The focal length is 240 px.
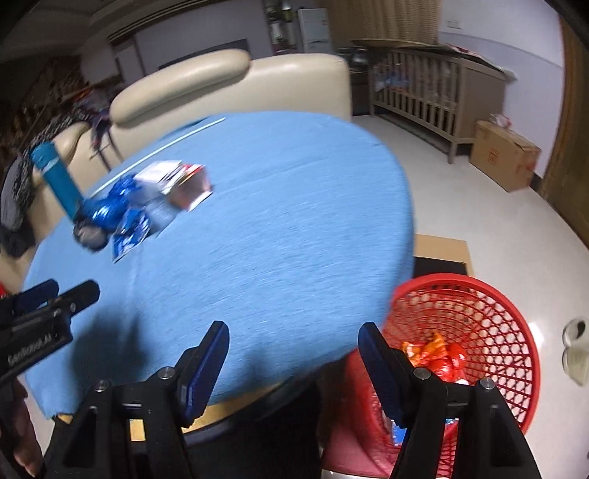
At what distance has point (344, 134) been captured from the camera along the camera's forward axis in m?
0.450

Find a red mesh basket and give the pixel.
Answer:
(496,325)

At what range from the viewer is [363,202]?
0.281 m

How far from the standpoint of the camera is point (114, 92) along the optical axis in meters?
2.526

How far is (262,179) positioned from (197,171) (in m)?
0.096

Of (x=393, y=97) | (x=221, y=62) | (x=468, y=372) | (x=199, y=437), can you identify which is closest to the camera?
(x=199, y=437)

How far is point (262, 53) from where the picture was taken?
3.490m

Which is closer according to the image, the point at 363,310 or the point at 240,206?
the point at 363,310

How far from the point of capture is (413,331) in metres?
0.294

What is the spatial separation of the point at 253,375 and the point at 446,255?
425 millimetres

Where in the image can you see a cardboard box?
(504,154)

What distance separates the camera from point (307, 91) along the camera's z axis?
2.438 ft

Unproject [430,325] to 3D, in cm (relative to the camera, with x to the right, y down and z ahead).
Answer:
(19.3, 11.6, 28.5)

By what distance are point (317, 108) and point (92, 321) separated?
892 millimetres

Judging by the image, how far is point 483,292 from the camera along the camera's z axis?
0.223 m

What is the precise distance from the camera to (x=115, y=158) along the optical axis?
2.282 feet

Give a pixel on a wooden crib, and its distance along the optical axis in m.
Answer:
[429, 89], 1.402 m

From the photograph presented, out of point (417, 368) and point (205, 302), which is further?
point (205, 302)

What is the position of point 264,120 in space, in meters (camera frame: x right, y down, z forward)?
(-0.080, -0.329, 0.608)

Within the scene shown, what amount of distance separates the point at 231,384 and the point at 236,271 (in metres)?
0.110

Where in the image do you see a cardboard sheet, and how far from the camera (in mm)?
(441, 246), 427 mm
